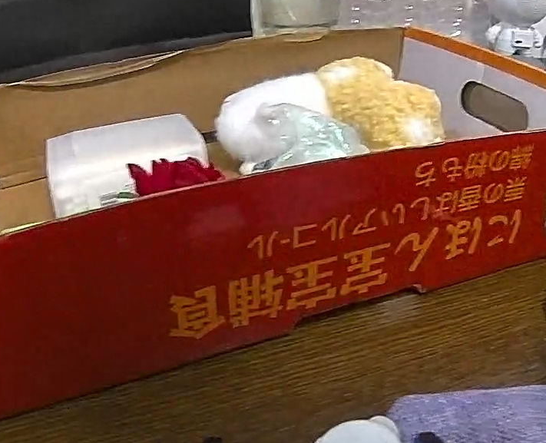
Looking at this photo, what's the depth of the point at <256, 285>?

About 200 mm from the camera.

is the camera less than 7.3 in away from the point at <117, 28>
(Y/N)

N.

